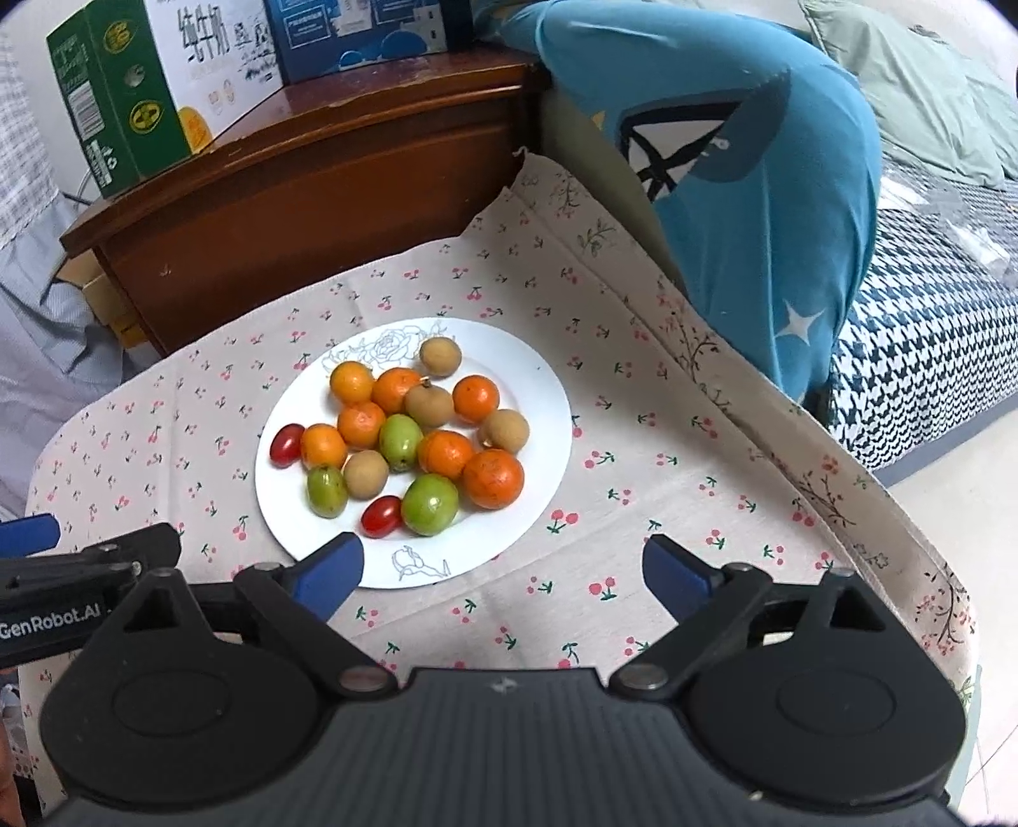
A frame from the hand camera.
The width across the large orange at (x=493, y=475) works out to 1.3 inches.
The distance from the camera to the red cherry tomato at (x=380, y=518) is 10.0 inches.
Taking depth into account, the red cherry tomato at (x=380, y=518) and the large orange at (x=493, y=475) are 2.7 inches apart.
